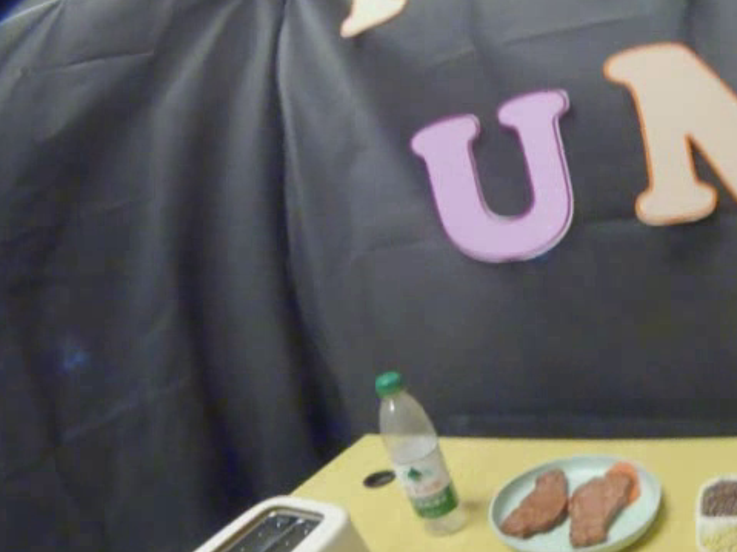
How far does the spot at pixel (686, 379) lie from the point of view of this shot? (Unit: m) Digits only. 0.604
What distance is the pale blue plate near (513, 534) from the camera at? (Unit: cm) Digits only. 47.0
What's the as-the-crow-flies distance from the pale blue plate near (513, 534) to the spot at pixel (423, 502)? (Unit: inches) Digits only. 4.6
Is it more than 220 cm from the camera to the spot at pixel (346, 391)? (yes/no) No
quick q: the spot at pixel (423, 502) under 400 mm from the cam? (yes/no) No
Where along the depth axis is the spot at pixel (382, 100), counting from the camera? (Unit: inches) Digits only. 34.1
